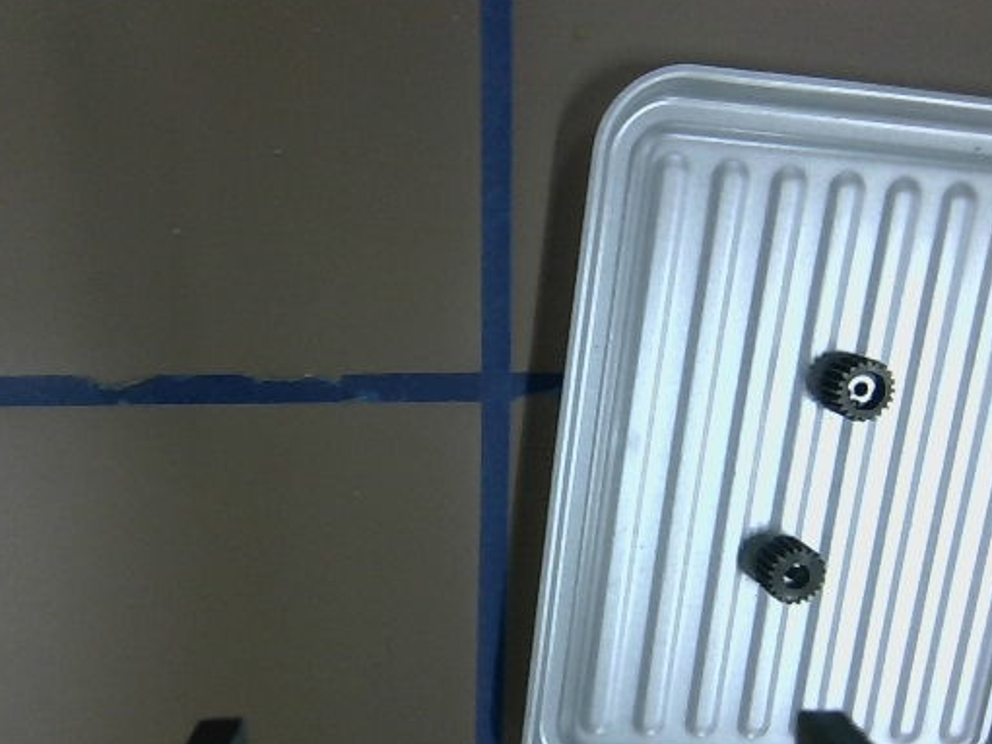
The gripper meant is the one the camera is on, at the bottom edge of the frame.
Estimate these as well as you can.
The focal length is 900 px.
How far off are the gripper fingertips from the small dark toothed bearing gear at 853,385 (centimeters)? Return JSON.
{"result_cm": 20.9}

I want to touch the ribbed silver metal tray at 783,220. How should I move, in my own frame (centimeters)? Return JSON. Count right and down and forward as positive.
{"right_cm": 10.1, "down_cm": -10.5, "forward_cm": 15.8}

